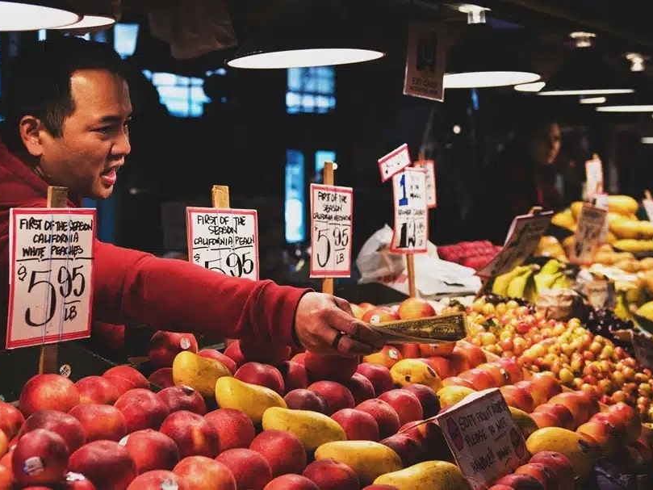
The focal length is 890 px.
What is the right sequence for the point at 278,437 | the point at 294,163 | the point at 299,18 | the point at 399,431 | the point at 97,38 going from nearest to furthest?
the point at 278,437
the point at 399,431
the point at 299,18
the point at 97,38
the point at 294,163

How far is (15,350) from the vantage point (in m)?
2.33

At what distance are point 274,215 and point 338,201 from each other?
131 inches

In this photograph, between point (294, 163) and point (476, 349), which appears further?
point (294, 163)

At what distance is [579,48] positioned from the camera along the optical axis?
4432 millimetres

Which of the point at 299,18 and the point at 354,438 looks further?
the point at 299,18

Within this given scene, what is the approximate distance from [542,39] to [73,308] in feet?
9.75

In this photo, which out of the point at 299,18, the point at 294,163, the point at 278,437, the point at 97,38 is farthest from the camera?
the point at 294,163

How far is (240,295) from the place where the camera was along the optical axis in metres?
2.33

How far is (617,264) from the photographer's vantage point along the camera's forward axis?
6.42 metres

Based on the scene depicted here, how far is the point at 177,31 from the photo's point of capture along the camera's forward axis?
371 centimetres

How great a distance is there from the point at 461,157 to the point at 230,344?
233 inches

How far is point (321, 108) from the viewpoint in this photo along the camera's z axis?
380 inches

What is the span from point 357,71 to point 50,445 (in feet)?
25.5

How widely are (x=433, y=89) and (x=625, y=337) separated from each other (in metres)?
1.44

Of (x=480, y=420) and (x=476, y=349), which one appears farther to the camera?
(x=476, y=349)

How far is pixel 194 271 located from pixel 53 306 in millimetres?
420

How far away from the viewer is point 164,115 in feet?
22.7

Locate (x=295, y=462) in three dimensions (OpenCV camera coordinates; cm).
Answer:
(-7, 50, 204)

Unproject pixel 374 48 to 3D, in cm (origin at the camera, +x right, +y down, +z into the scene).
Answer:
(16, -64, 292)

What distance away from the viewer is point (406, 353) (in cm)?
310

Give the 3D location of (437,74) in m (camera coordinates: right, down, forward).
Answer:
(0.46, -0.70, 3.73)

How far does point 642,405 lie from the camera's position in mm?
3711
